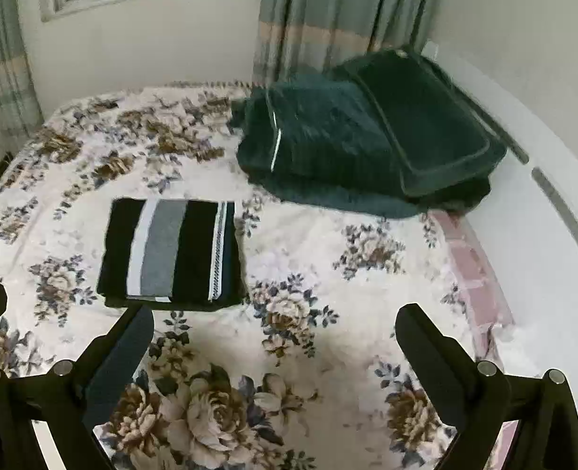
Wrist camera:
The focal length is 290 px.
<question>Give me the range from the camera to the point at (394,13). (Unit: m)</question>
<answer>1.033 metres.</answer>
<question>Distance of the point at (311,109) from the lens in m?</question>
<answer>0.748 metres.</answer>
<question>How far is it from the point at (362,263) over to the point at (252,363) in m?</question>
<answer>0.346 metres.</answer>
